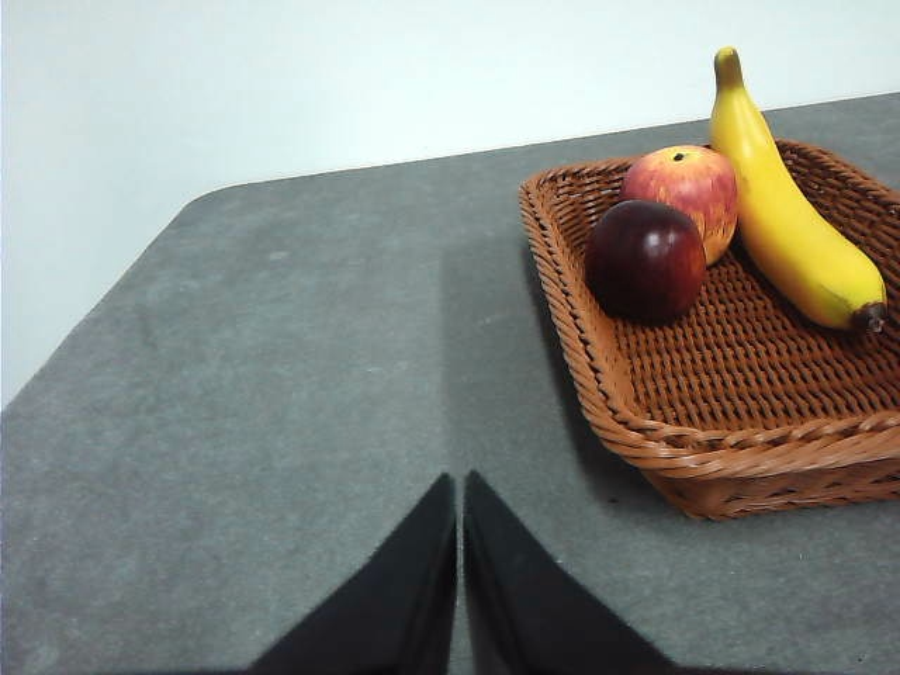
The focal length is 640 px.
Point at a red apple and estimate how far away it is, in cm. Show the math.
Pixel: (682, 176)
Edges: (645, 155), (735, 225)
Span in the image = √((735 - 645)² + (225 - 155)²) = 114 px
Actual span ≈ 6.8 cm
Depth = focal length · actual span / span in the image = 640 · 6.8 / 114 = 38.2 cm
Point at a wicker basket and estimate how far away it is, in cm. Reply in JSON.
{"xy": [748, 408], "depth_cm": 29.3}
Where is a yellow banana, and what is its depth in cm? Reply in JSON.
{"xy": [830, 280], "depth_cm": 31.0}
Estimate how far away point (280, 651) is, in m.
0.070
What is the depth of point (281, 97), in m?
0.670
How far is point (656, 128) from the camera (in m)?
0.701
